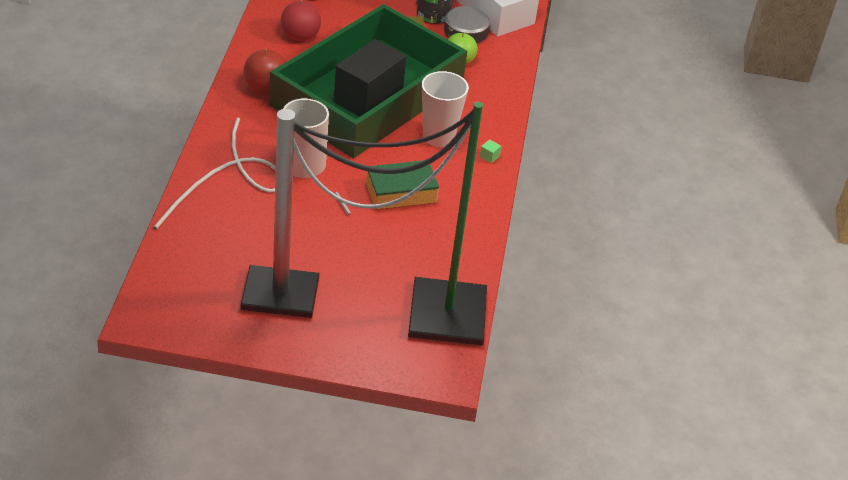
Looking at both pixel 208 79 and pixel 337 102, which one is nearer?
pixel 337 102

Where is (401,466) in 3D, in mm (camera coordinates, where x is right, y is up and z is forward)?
(-47, -472, 3042)

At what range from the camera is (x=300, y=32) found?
268.0 cm

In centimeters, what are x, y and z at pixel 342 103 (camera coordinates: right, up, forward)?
(-14.4, 24.1, 257.8)

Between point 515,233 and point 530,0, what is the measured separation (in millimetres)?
925

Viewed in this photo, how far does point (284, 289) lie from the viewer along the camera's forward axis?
87.46 inches

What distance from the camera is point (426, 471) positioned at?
303.9 centimetres

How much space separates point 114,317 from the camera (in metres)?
2.179

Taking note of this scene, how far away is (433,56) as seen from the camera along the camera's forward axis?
8.761ft

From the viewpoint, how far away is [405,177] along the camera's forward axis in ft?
7.911

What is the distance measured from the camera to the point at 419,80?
2542 millimetres

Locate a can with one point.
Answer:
(467, 23)

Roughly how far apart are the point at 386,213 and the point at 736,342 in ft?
4.251

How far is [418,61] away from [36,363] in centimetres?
111.6

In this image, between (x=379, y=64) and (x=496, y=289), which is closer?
(x=496, y=289)

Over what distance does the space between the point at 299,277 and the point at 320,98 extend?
376 millimetres

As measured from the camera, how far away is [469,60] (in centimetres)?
268.8

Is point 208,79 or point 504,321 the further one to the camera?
point 208,79
